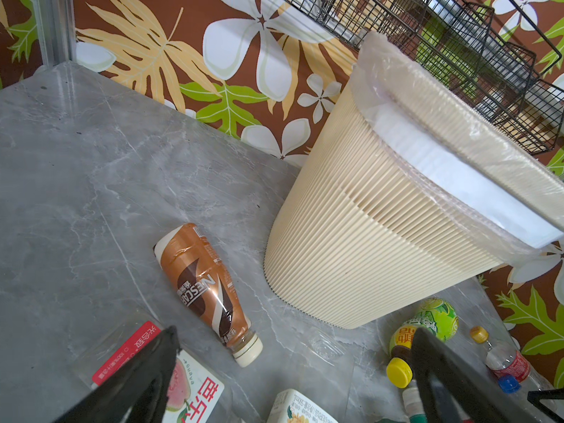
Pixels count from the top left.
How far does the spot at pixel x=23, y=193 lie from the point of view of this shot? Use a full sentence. The distance between the lens and the spot at pixel x=23, y=193 is 287 millimeters.
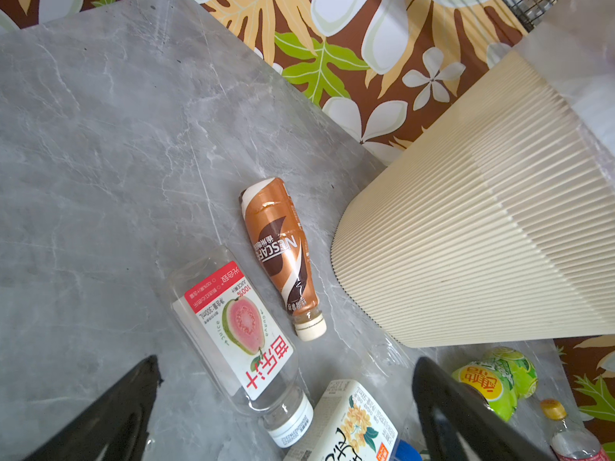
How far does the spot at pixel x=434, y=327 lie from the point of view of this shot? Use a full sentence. The distance between the lens and the spot at pixel x=434, y=327 is 319 millimeters.
